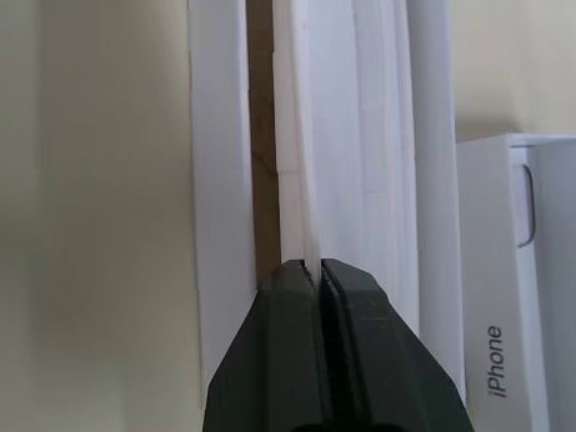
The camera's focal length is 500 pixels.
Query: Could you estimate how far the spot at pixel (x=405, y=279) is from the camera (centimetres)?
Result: Approx. 16.3 centimetres.
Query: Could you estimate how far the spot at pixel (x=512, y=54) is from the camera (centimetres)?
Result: Approx. 25.8 centimetres.
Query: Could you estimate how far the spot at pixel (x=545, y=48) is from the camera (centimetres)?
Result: Approx. 29.3 centimetres.
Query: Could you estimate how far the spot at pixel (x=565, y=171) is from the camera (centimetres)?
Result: Approx. 26.2 centimetres.
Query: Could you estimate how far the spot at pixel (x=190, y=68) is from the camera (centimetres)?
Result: Approx. 12.0 centimetres.
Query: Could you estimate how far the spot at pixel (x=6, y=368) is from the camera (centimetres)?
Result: Approx. 9.0 centimetres.
